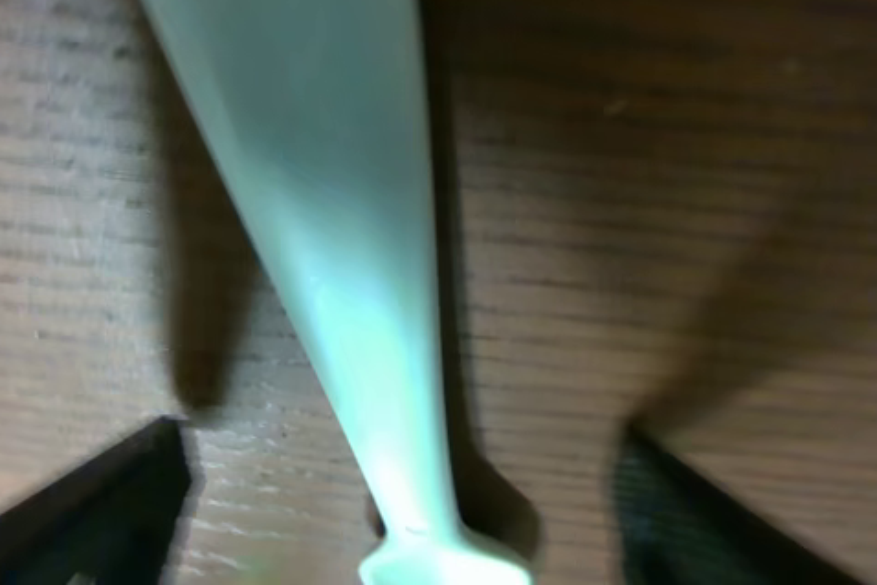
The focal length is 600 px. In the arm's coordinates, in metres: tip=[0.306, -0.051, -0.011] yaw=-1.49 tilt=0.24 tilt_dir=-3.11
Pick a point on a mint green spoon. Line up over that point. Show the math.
Mint green spoon: at (281, 8)
Going straight down, the gripper lands at: (391, 471)
Offset right in the picture ≈ -0.009 m
Offset up in the picture ≈ 0.071 m
Picture right, in the arm's axes = (cos(yaw), sin(yaw)) = (cos(-1.49), sin(-1.49)) = (0.081, -0.997)
Picture up, in the arm's axes = (-sin(yaw), cos(yaw)) = (0.997, 0.081)
Move = offset right · picture right + offset up · picture up = -0.009 · (0.081, -0.997) + 0.071 · (0.997, 0.081) = (0.070, 0.015) m
New position = tip + move = (0.306, -0.051) + (0.070, 0.015) = (0.376, -0.036) m
Length of the move = √(0.070² + 0.015²) = 0.072 m
Lined up already (within 0.02 m)? 0.072 ≥ 0.02, so no
